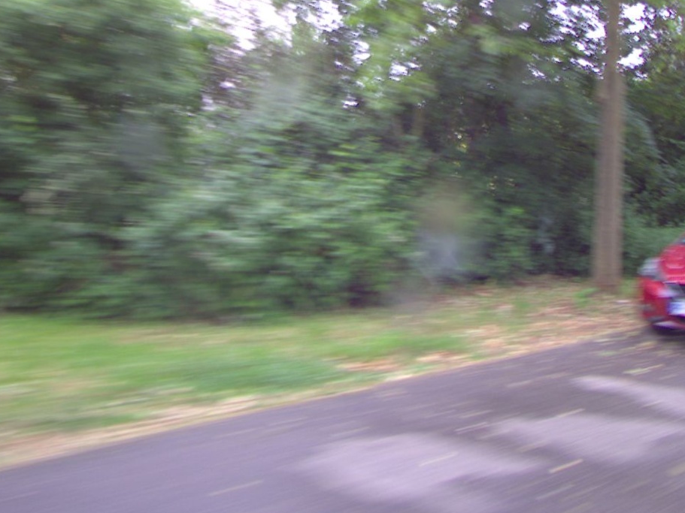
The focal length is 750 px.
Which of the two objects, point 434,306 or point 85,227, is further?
point 434,306

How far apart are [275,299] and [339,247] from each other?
4.31 feet

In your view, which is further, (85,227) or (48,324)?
(85,227)

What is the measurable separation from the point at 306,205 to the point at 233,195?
4.45ft

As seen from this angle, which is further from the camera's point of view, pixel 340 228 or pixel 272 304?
pixel 340 228

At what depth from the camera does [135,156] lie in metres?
10.2

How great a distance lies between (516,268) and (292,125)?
191 inches

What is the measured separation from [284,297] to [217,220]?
1398mm

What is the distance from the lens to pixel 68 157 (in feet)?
30.4

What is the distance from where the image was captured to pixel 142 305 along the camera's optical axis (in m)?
9.02

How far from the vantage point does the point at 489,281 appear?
13799mm

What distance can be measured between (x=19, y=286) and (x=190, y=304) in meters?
2.11

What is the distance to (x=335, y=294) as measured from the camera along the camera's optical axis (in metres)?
10.3

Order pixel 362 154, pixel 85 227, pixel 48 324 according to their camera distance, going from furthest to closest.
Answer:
pixel 362 154 → pixel 85 227 → pixel 48 324

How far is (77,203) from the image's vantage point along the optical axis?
32.5 ft

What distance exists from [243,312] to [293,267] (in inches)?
34.7

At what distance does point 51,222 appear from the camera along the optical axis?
935 centimetres

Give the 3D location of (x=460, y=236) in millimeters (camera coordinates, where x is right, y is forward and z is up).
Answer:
(1909, 12128, 322)

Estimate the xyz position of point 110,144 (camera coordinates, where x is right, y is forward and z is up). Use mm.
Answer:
(-3044, 9705, 1413)

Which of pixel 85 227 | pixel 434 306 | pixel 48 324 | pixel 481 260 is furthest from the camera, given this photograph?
pixel 481 260

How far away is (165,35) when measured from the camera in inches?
454

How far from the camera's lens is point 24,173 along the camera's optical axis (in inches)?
389

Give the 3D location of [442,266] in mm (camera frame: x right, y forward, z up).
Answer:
(1623, 12161, -139)
